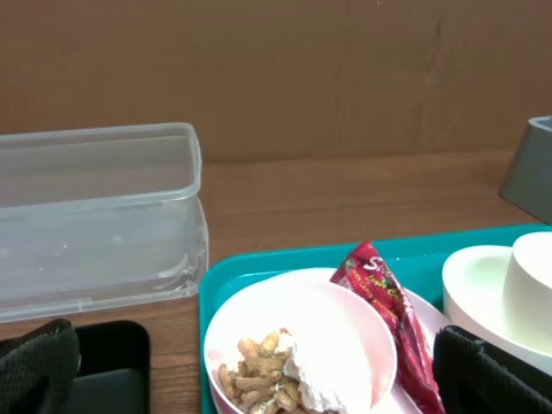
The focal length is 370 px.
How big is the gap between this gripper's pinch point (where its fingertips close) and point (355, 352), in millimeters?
191

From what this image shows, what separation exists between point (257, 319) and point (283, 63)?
1.313 ft

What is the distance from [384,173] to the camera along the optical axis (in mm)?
590

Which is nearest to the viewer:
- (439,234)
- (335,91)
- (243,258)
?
(243,258)

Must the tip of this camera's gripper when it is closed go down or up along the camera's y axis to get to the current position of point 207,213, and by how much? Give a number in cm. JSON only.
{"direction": "up", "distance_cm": 2.6}

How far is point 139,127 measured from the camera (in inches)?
16.95

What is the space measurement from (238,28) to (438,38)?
0.300 metres

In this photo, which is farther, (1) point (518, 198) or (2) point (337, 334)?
(1) point (518, 198)

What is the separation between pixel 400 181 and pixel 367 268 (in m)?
0.290

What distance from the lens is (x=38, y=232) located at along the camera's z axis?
0.295m

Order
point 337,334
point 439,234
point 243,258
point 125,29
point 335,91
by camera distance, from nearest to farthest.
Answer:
point 337,334 < point 243,258 < point 439,234 < point 125,29 < point 335,91

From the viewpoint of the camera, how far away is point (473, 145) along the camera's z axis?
66.8 centimetres

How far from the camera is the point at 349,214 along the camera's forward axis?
0.480 meters

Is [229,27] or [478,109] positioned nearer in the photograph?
[229,27]

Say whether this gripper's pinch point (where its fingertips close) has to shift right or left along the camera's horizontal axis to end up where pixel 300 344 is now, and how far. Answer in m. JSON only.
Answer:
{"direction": "right", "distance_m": 0.023}

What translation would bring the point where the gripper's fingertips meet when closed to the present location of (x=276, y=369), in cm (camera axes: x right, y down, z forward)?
(0.6, 7.0, 14.4)

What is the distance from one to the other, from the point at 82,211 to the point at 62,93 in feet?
1.095

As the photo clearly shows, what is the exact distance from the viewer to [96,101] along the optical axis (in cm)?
54.1

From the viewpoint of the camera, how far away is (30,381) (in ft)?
0.242

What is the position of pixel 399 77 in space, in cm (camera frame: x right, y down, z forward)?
(19.1, -20.1, 59.0)

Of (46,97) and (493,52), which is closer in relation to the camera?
(46,97)

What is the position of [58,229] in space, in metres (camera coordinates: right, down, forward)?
(-0.178, 0.018, 0.295)

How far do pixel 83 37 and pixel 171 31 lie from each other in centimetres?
12.1

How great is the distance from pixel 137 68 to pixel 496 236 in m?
0.509

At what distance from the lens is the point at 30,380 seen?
2.91 inches

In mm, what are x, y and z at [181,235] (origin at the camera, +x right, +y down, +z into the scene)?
(-87, 26, 336)

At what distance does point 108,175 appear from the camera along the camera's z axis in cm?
44.6
